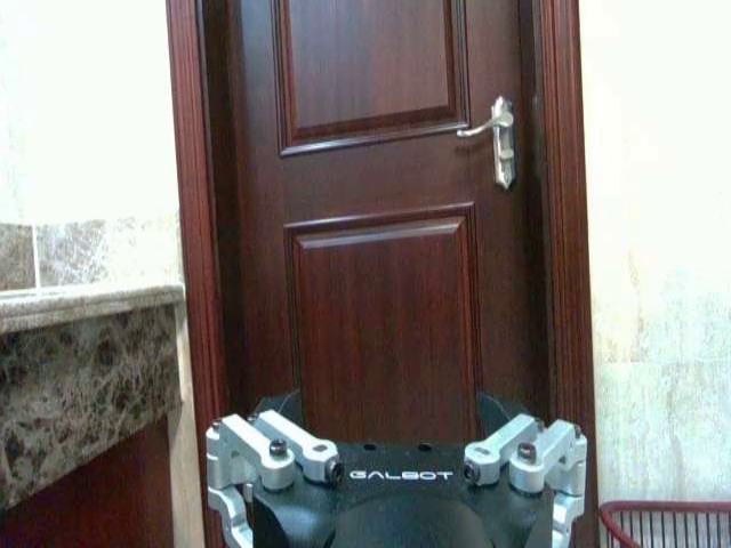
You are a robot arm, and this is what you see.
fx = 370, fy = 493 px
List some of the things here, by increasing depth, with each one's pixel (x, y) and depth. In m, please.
1. marble countertop: [19, 311]; 0.486 m
2. marble countertop: [102, 368]; 0.640 m
3. silver door handle: [501, 122]; 0.803 m
4. brown wooden door: [375, 265]; 0.889 m

